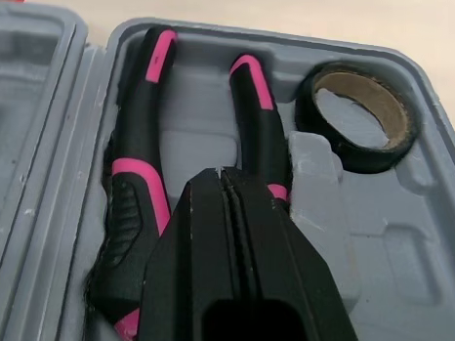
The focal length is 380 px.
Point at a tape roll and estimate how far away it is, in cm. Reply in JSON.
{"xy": [350, 80], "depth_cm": 14.1}
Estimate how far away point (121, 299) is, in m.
0.08
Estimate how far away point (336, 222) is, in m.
0.10
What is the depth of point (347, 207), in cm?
12.2
